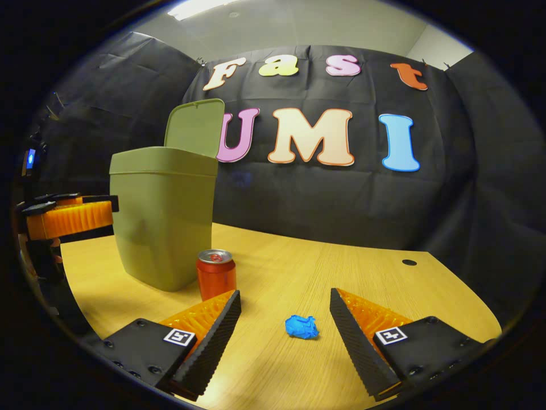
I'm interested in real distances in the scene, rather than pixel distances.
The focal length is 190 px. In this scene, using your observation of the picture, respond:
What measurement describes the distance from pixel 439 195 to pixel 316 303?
713 mm

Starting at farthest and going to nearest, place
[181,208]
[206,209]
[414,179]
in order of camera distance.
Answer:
[414,179] → [206,209] → [181,208]

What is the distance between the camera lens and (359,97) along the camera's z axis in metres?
0.640

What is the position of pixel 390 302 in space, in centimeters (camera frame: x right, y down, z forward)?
(22.9, 22.0, 25.1)

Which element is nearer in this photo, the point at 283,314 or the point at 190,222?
the point at 283,314

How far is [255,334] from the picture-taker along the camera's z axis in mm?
195

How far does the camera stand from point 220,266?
239mm

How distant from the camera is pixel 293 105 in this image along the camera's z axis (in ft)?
2.435

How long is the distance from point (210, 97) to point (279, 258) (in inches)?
44.64

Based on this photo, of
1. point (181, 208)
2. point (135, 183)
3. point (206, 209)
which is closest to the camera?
point (135, 183)

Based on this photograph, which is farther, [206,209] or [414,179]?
[414,179]

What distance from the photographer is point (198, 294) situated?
0.951 feet

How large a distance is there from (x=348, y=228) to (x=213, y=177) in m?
0.539

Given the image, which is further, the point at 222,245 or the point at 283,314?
the point at 222,245

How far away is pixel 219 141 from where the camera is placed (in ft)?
1.371

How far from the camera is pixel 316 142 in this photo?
70.5 cm

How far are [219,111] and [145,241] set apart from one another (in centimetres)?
38.3

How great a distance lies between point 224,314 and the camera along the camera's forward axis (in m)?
0.095

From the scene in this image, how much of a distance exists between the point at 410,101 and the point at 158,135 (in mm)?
1451

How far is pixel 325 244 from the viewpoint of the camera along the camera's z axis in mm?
640

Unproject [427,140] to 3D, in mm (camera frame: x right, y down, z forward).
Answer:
(680, -340, 529)

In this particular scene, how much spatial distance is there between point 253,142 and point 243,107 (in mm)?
272

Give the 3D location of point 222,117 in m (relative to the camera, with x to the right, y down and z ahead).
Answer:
(-0.135, -0.258, 0.405)
